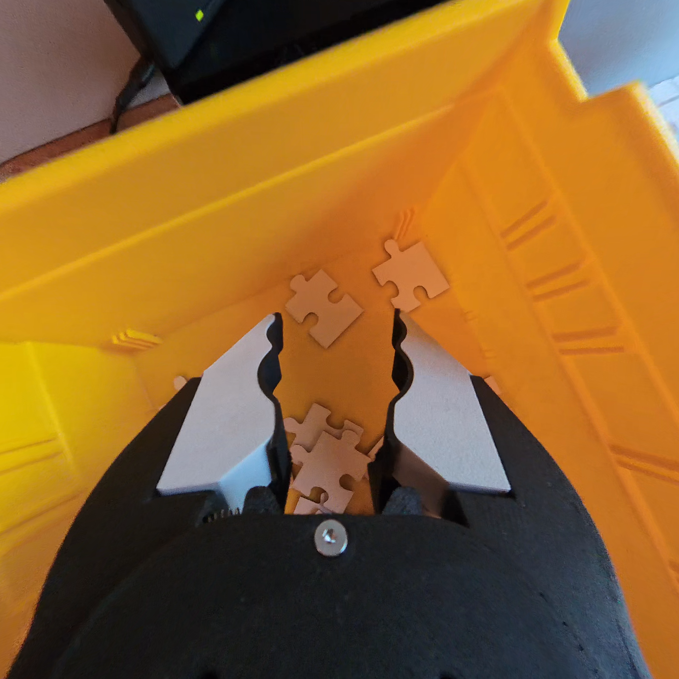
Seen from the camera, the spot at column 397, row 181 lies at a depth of 11.8 cm.
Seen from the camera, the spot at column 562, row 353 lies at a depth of 11.4 cm.
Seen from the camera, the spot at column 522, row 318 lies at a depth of 12.6 cm.
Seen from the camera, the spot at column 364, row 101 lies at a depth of 7.7 cm.
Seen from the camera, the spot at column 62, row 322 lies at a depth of 10.9 cm.
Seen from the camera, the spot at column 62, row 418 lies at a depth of 11.2 cm.
